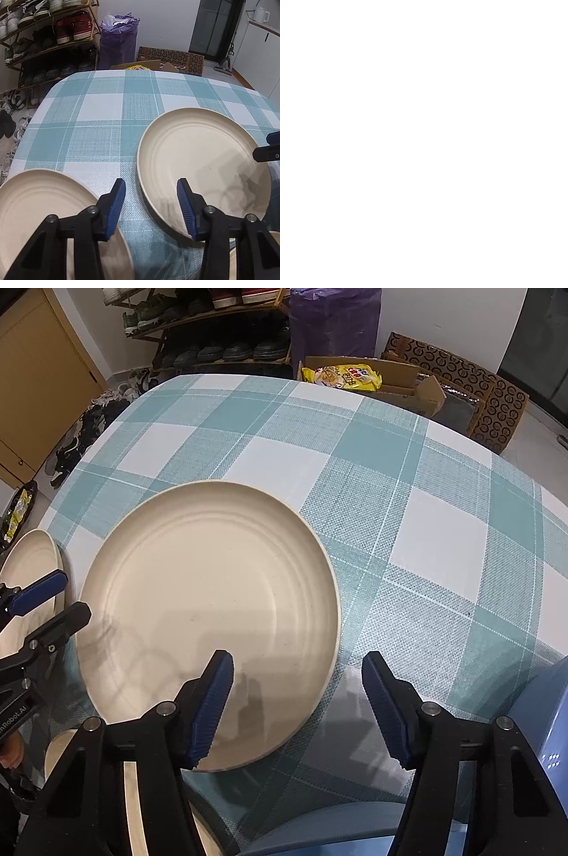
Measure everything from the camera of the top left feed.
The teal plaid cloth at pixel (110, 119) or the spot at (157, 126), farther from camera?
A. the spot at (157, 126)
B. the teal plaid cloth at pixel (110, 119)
B
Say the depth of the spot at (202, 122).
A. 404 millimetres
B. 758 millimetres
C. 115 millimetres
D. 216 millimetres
D
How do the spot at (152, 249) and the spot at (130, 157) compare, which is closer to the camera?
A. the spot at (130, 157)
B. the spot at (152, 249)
B
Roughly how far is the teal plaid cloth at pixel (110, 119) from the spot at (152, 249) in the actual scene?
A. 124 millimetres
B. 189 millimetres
B
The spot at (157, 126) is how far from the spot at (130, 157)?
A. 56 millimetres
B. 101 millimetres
A
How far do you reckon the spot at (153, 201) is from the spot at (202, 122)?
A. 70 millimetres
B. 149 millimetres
B
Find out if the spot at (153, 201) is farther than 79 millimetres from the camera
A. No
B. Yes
B
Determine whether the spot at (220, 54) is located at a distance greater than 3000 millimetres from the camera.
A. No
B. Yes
A
